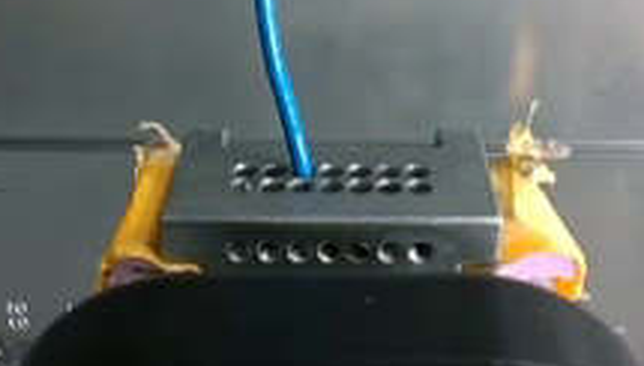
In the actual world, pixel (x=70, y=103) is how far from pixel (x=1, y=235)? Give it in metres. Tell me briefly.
Going straight from pixel (x=70, y=103) to pixel (x=1, y=235) covers 0.053 metres.

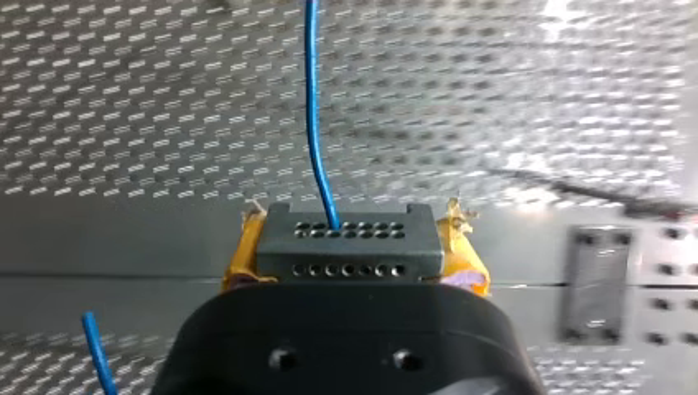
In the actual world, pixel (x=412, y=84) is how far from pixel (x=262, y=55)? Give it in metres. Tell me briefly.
Going straight from pixel (x=412, y=84) to pixel (x=262, y=55) covers 0.123 metres.

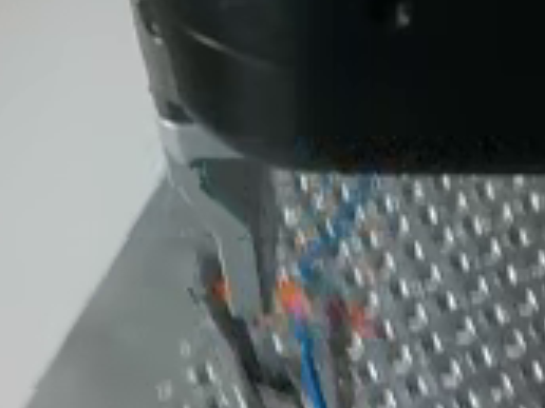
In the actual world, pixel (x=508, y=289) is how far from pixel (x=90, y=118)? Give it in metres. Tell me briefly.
Going straight from pixel (x=508, y=289) to pixel (x=90, y=118) covers 0.230 metres.

